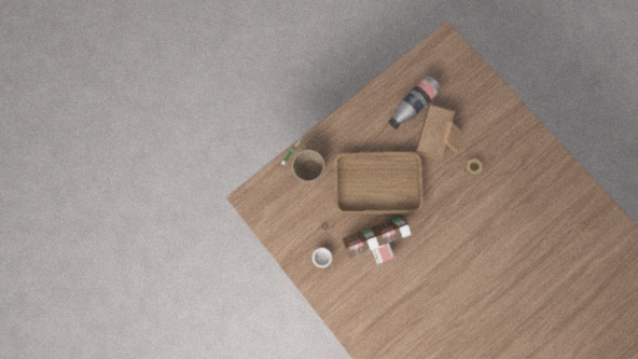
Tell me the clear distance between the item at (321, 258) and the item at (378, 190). Roughly 3.7 in.
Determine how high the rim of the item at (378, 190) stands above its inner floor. Roughly 1.2 in.
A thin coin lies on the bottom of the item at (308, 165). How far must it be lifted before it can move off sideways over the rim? Roughly 2.9 in.
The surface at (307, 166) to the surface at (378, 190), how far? Roughly 7.7 in.
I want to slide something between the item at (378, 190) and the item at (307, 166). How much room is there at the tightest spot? Roughly 1.0 in.
